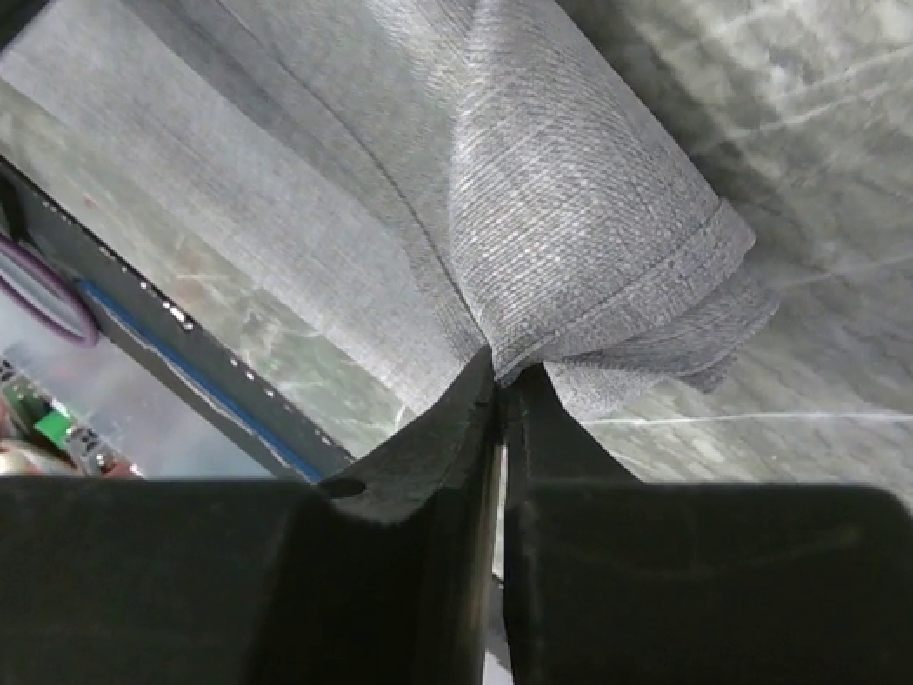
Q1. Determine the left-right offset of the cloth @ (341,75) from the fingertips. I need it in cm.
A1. Around 4.2 cm to the left.

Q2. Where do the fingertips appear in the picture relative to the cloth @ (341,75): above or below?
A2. The fingertips appear below the cloth @ (341,75) in the picture.

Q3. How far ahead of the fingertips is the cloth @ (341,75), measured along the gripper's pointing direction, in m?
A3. About 0.063 m along the axis.

